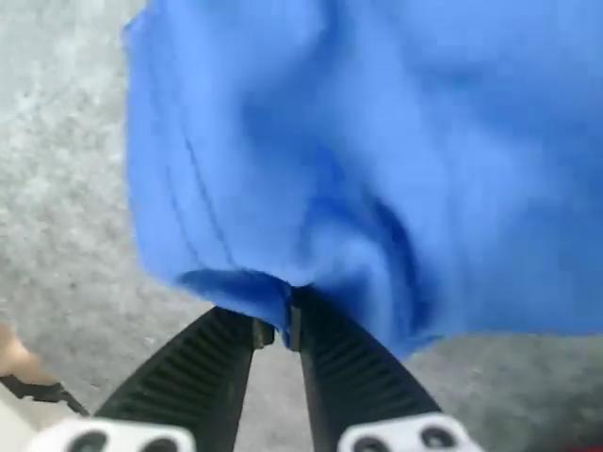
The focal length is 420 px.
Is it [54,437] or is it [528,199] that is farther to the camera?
[528,199]

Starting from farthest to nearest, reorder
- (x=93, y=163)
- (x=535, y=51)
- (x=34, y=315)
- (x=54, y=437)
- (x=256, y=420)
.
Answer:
(x=256, y=420) > (x=34, y=315) > (x=93, y=163) > (x=535, y=51) > (x=54, y=437)

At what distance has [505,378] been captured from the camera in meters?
0.16

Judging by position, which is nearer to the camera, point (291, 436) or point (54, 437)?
point (54, 437)

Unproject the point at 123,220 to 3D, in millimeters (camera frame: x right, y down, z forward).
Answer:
(-60, -2, 137)

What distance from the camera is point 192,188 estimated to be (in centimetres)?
11.8

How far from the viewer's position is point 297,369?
0.16 m

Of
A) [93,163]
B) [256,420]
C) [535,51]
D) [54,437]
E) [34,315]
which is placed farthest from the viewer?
[256,420]

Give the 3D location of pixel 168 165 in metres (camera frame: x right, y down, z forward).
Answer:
(-0.039, -0.017, 0.117)

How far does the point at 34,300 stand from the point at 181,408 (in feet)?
0.34

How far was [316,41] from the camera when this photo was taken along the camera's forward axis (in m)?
0.10

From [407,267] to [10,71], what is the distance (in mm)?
125

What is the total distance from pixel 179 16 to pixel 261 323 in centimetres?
8.0

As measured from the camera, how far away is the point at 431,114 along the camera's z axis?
0.365 ft

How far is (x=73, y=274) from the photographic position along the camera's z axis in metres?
0.15

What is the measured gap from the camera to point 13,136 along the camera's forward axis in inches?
4.93

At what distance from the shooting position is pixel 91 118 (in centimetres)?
12.1

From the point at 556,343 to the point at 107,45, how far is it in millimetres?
169

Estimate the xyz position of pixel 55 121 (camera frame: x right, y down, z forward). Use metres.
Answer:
(-0.073, -0.030, 0.122)

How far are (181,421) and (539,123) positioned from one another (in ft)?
0.36

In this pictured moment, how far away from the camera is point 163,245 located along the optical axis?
0.423ft
